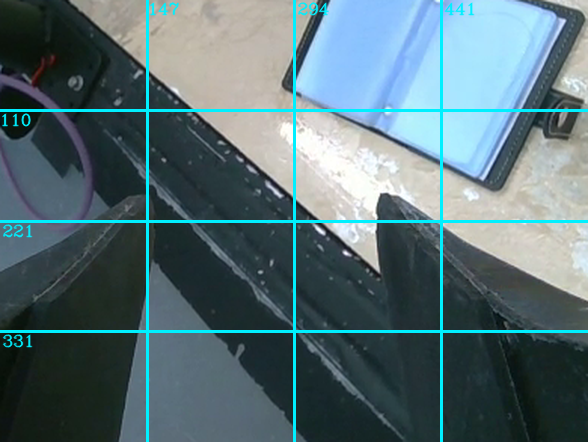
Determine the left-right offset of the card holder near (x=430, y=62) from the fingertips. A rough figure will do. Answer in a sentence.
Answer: Laterally, the card holder near (x=430, y=62) lies away from the gripper tips by 10 centimeters to the right.
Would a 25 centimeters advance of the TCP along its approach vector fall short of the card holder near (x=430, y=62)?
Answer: No.
